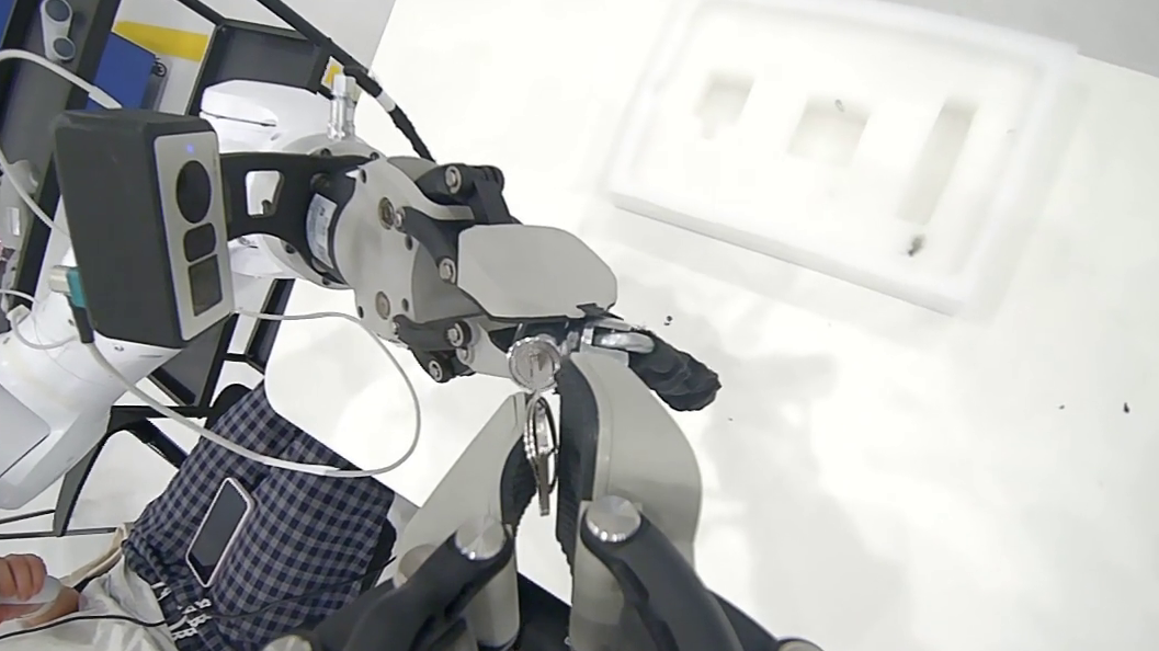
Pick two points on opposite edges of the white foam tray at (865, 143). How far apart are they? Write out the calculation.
Physical size ~ 31.8 cm
Opposite edges: (649, 62), (1025, 185)
Apparent size = sqrt((1025 - 649)**2 + (185 - 62)**2) = 396 px
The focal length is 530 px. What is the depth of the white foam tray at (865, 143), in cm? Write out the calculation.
Distance from the camera = focal length * physical size / apparent size = 530 * 31.8 / 396 = 42.6 cm
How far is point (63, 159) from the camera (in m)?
0.141
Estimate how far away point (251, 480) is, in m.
0.767
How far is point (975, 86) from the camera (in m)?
0.370
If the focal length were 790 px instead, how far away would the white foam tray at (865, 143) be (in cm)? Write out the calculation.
Distance from the camera = focal length * physical size / apparent size = 790 * 31.8 / 396 = 63.4 cm
